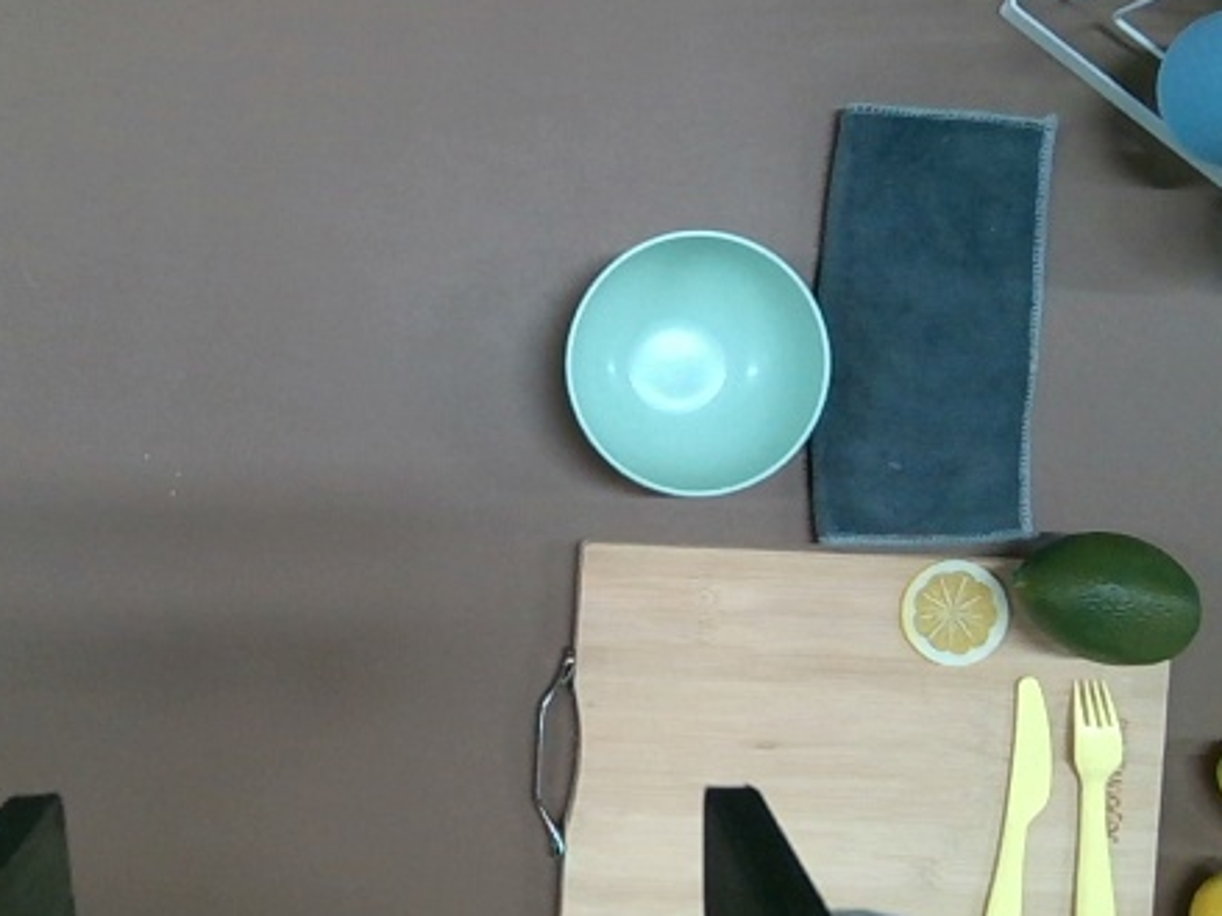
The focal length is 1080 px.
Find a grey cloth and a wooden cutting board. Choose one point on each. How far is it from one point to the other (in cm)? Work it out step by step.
Grey cloth: at (933, 240), depth ≈ 58.8 cm
Wooden cutting board: at (736, 666), depth ≈ 58.6 cm
Offset across the image ≈ 25.7 cm
Depth offset = 58.8 - 58.6 = 0.2 cm
Distance = sqrt(offset across the image^2 + depth offset^2) = sqrt(25.7^2 + 0.2^2) = 25.7 cm
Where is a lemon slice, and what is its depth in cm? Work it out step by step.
Position in the image: (950, 611)
Opposite edges: (903, 613), (1009, 613)
Size in the image = 1009 - 903 = 106 px
Real size ≈ 5.8 cm
Depth = focal length * real size / size in the image = 1080 * 5.8 / 106 = 59.1 cm
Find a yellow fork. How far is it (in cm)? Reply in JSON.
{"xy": [1095, 708], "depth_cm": 58.6}
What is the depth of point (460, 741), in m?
0.595
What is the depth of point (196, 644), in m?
0.593
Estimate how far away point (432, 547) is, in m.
0.594
